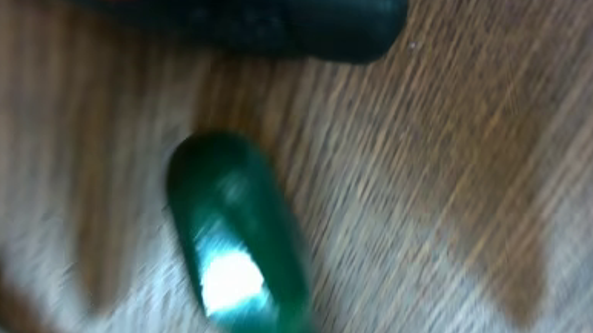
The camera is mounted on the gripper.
### i need the depth for the surface at (x=132, y=174)
Tell me briefly.
Roughly 8.8 cm from the viewpoint.

### Where along the depth axis is the surface at (x=48, y=324), counting from the camera? Answer in a sentence.
It's 10.6 cm away.

### Give me the depth of the surface at (x=464, y=278). Answer in a sentence.
Its depth is about 9.5 cm.

### Please tell me the depth of the surface at (x=194, y=197) as seen from the camera. Tell me briefly.
7.0 cm or so.

